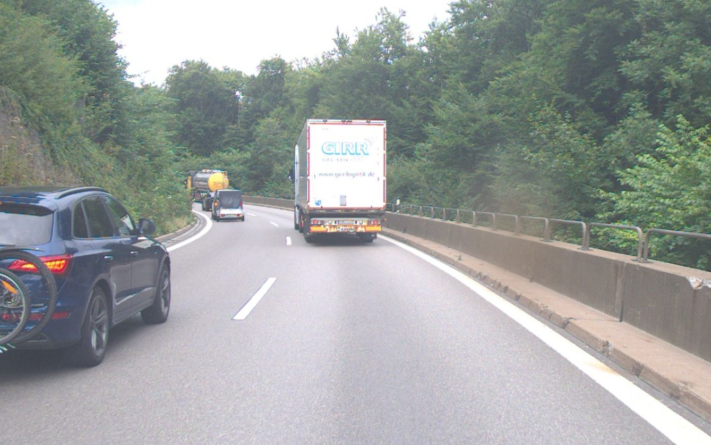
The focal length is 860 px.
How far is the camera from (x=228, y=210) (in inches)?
2087

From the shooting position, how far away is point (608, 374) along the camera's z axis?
295 inches

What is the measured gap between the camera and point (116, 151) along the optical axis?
3086 centimetres

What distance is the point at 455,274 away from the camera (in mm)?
17403

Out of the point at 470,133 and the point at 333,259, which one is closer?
the point at 333,259

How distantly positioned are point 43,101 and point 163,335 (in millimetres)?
14101

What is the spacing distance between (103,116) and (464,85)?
4251cm

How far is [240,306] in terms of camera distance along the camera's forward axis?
12.5 meters

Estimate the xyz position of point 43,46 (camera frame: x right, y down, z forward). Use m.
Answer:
(-8.09, -4.36, 22.83)

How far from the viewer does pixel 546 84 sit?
40.6 m

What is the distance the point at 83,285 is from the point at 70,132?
17.9 meters

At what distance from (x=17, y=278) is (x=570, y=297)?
8205mm

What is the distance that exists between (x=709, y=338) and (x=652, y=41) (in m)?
23.4

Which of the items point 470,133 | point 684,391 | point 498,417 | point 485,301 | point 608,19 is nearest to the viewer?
point 498,417

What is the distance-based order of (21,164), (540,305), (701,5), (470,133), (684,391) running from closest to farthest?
1. (684,391)
2. (540,305)
3. (21,164)
4. (701,5)
5. (470,133)

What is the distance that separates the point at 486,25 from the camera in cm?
5851

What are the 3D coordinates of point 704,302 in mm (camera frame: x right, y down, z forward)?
(3303, 727, 7936)

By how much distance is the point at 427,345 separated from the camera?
9.14m

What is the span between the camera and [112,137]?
30.6 m

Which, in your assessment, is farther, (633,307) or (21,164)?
(21,164)

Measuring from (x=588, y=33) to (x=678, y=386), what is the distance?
29.6m

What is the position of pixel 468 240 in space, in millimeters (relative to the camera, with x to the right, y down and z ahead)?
(2991, 437, 22534)

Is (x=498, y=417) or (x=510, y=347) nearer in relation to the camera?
(x=498, y=417)
